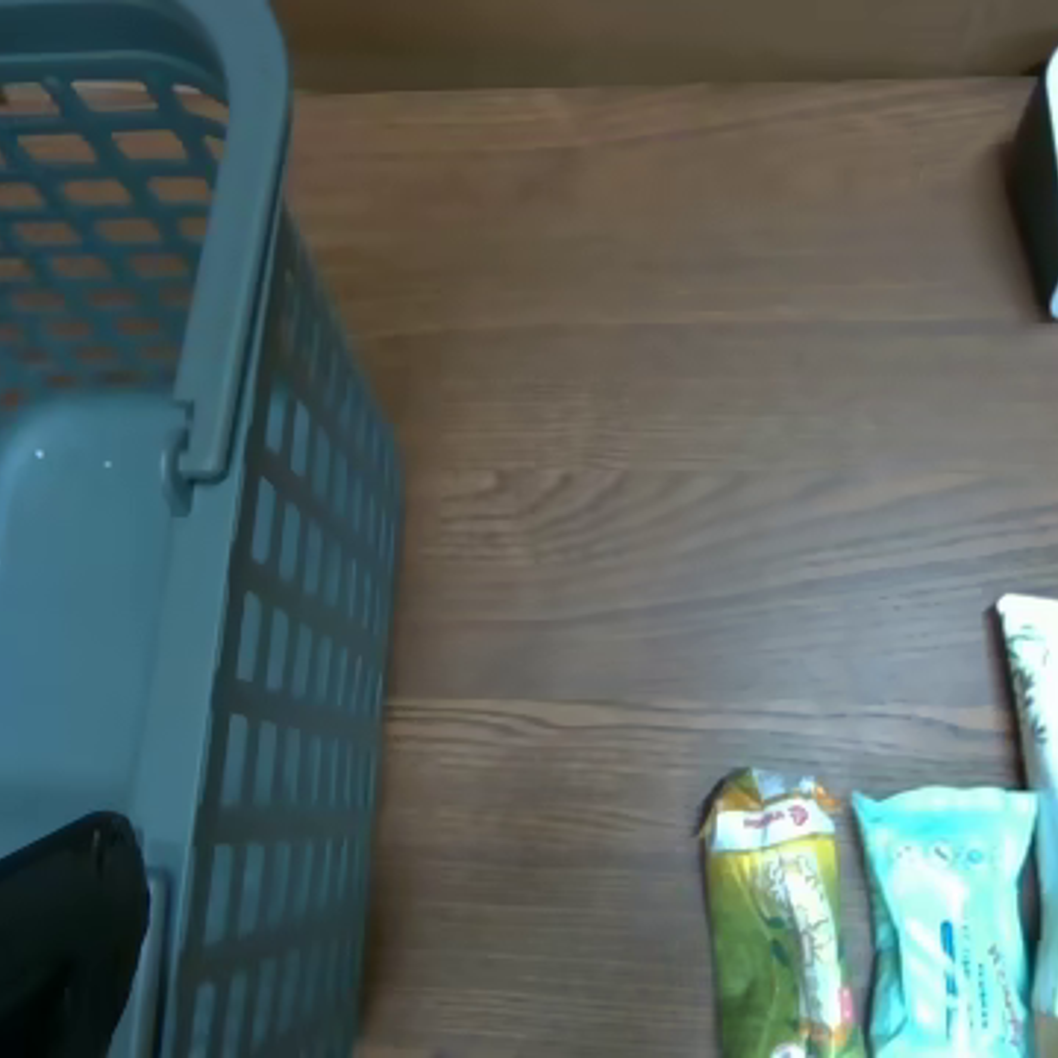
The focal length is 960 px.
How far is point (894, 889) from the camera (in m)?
0.422
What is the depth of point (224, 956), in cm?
26.8
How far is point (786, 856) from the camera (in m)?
0.413
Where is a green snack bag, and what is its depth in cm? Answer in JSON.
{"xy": [783, 994], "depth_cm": 40.2}
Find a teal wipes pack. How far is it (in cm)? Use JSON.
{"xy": [944, 836], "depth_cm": 42.8}
